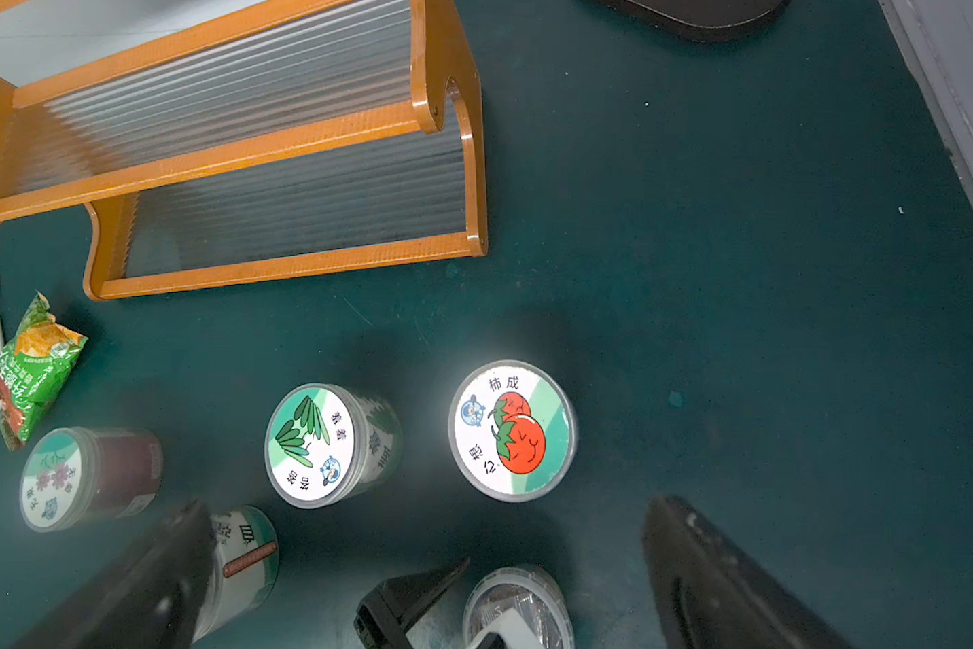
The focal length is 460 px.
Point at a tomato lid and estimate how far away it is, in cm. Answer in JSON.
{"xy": [511, 420], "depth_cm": 30.7}
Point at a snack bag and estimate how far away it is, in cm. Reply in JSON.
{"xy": [26, 374], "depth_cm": 55.0}
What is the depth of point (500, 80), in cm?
48.7
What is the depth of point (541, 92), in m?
0.467
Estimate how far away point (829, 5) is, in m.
0.397
